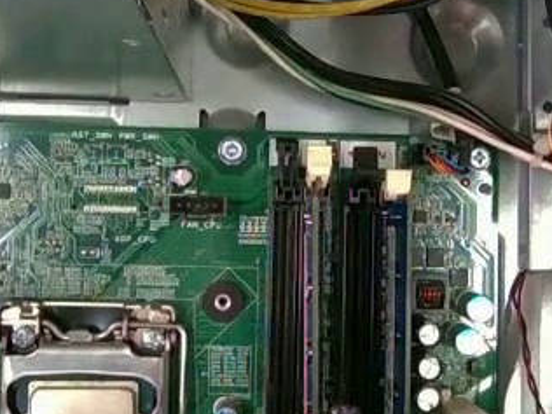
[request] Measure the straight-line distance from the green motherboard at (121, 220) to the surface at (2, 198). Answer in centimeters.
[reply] 3.4
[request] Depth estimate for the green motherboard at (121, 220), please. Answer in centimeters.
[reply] 19.9
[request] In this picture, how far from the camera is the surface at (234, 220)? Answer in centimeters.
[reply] 20.1
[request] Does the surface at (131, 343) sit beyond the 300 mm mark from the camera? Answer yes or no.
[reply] no
